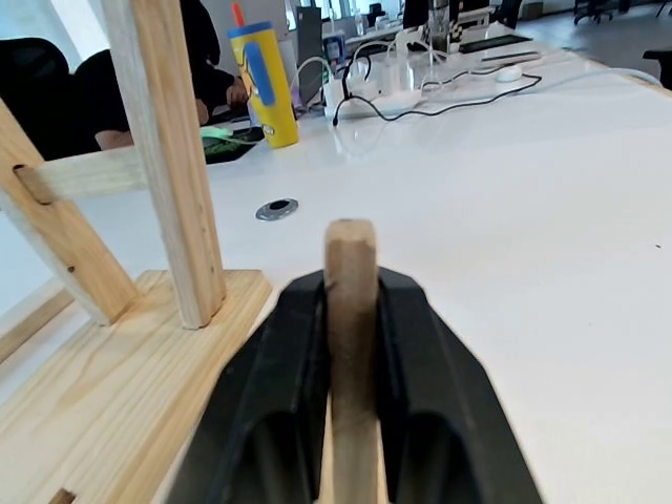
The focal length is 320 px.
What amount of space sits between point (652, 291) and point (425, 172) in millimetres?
266

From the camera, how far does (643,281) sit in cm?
20.5

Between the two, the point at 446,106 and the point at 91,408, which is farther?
the point at 446,106

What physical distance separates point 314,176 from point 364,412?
0.438m

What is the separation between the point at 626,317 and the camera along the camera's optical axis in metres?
0.187

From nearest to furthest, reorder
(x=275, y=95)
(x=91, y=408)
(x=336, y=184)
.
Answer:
(x=91, y=408) → (x=336, y=184) → (x=275, y=95)

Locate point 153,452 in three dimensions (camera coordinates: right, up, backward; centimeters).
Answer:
(-9.7, -9.6, -16.5)

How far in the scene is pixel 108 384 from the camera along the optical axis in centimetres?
20.2

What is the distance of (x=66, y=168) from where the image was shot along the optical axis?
20.3 centimetres

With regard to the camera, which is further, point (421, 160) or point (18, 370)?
point (421, 160)

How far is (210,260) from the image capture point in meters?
0.220

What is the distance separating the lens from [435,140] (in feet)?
1.628

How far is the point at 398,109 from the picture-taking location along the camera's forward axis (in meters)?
0.671

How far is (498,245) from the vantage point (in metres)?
0.266

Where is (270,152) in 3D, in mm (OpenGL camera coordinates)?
(-140, 227, -637)

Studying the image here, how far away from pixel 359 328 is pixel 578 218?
279 mm

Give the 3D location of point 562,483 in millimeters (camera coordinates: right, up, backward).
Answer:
(94, -92, -134)

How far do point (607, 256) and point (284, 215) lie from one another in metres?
0.317

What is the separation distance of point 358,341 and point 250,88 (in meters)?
0.670

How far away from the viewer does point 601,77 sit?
571 millimetres

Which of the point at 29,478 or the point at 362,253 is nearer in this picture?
the point at 362,253

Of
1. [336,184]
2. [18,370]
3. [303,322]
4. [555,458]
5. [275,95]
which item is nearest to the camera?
[303,322]

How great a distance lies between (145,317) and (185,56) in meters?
0.189
